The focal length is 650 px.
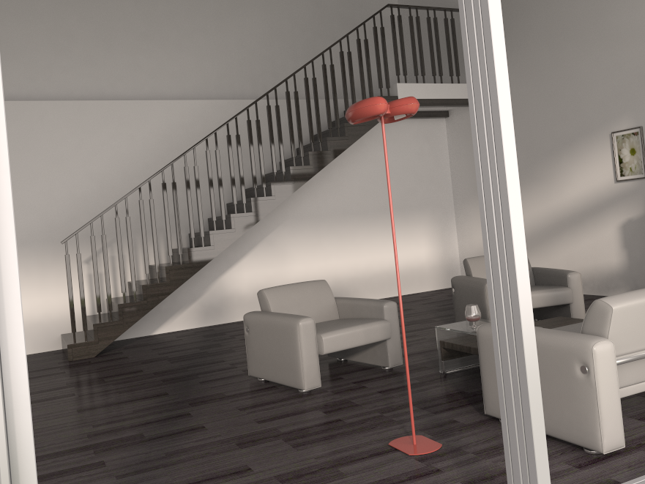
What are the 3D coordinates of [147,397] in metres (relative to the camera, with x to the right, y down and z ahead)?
(-1.33, 1.18, 4.99)

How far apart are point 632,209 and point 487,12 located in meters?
6.03

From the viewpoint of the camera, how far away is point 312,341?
4649mm

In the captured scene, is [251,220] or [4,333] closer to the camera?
[4,333]

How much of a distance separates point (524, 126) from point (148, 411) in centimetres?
637

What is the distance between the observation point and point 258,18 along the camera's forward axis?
32.9 feet

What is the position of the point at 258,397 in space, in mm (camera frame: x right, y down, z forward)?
(-459, 1108, 4673)

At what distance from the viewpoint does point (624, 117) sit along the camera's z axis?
7.34 m

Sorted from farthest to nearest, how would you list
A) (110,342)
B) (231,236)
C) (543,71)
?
(543,71) > (231,236) > (110,342)

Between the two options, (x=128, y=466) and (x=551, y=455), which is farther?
(x=128, y=466)

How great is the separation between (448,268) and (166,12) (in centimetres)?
578

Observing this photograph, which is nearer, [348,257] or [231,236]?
[231,236]

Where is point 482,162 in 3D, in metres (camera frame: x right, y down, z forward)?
(0.56, -0.28, 2.25)

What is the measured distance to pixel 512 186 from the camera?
2167 millimetres

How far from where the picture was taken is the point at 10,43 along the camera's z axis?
8.50 meters

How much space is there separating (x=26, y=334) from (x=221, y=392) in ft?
12.6

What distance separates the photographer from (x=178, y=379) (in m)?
5.53

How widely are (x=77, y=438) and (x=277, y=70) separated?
7264mm

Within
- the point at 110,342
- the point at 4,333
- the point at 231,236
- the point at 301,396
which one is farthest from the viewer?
the point at 231,236

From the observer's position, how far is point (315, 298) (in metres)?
5.44

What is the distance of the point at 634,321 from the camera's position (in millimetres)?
3121

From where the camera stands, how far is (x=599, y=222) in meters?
7.83

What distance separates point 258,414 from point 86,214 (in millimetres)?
4673
